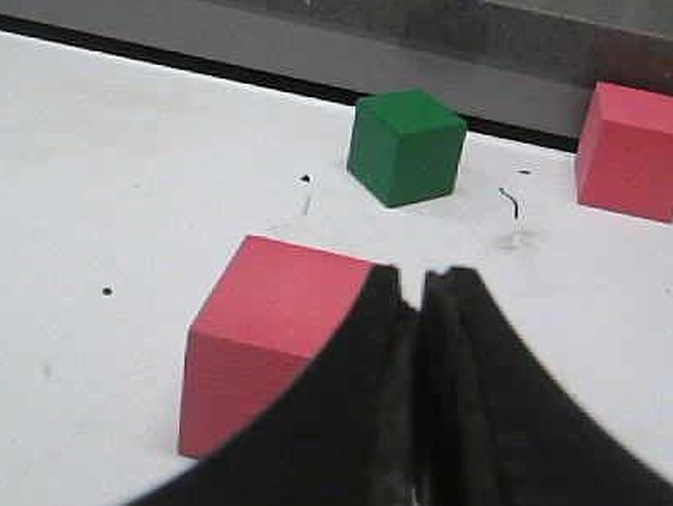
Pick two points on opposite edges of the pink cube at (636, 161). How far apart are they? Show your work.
Physical size: about 8.0 cm
Endpoints: (625, 213), (651, 92)
Size in pixels = sqrt((651 - 625)^2 + (213 - 92)^2) = 124 px
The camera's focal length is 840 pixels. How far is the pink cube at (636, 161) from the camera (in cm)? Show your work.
Distance = focal length * physical size / size in pixels = 840 * 8.0 / 124 = 54.2 cm
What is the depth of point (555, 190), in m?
0.533
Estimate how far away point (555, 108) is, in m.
0.574
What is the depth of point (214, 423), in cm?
29.3
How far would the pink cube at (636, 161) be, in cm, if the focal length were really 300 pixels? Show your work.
Distance = focal length * physical size / size in pixels = 300 * 8.0 / 124 = 19.4 cm
